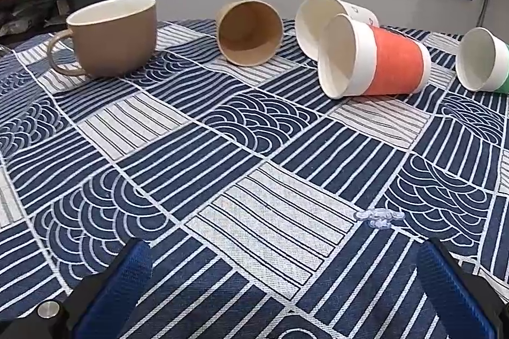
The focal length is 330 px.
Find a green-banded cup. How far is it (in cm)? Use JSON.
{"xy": [495, 61], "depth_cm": 28.8}
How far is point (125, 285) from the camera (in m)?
0.09
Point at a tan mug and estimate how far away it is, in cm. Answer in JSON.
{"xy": [116, 35], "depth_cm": 26.8}
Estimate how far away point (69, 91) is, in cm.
28.3
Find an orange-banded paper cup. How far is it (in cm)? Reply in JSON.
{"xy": [376, 61], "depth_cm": 25.1}
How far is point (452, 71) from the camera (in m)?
0.37
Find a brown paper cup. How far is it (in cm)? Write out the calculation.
Location: (248, 32)
Endpoints: (216, 33), (283, 33)
Apparent size = 283 − 216 = 67 px
Actual size ≈ 6.9 cm
Distance from the camera = focal length × actual size / apparent size = 330 × 6.9 / 67 = 34.0 cm
